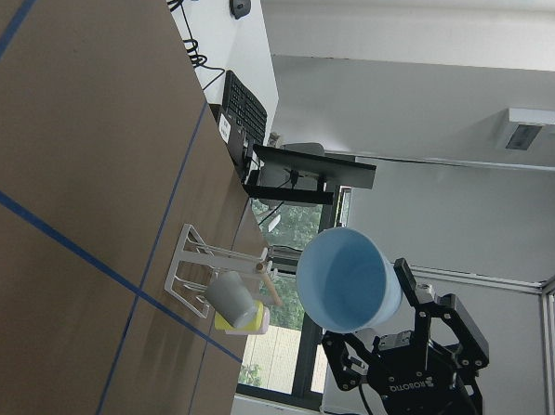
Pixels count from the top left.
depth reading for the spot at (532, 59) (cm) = 220
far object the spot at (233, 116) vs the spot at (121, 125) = spot at (233, 116)
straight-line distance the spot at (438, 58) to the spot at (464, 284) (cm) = 137
